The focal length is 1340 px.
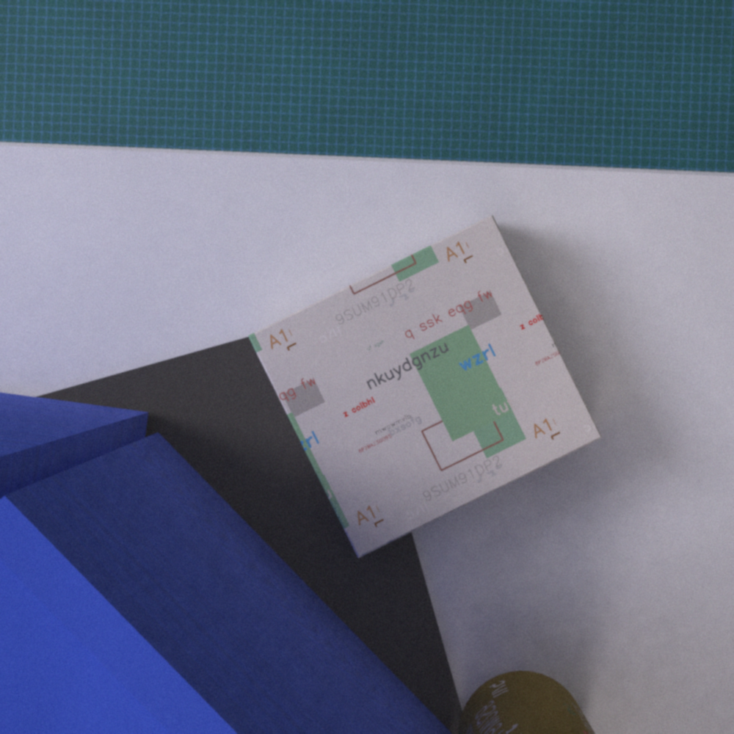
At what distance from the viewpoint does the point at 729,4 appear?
1480 mm

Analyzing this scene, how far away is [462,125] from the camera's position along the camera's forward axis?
148.2cm

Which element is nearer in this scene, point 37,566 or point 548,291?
point 37,566

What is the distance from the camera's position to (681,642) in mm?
646

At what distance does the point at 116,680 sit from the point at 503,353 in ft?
0.950

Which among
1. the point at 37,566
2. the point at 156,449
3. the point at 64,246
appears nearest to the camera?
the point at 37,566

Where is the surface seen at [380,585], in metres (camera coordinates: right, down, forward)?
(0.007, 0.105, 0.643)

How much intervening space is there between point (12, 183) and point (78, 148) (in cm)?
3.6

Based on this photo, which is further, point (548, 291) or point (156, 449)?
point (548, 291)

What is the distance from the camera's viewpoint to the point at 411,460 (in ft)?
2.010

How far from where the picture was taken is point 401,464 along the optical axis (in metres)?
0.613

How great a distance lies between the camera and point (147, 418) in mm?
642

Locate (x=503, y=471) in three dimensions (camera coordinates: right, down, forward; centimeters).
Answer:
(6.2, 4.8, 61.3)

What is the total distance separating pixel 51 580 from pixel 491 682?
12.32 inches

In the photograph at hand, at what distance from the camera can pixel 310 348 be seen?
61.2cm

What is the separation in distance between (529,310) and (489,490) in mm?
84

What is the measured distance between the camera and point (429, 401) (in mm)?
612

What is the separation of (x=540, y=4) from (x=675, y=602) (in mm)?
981

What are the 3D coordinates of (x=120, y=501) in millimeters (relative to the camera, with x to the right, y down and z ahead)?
(-87, 47, 472)

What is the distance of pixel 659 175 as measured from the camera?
64.3 cm

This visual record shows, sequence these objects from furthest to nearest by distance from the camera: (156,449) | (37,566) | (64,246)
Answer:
(64,246) → (156,449) → (37,566)

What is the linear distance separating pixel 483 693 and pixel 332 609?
0.268 feet

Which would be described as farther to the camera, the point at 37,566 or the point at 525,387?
the point at 525,387
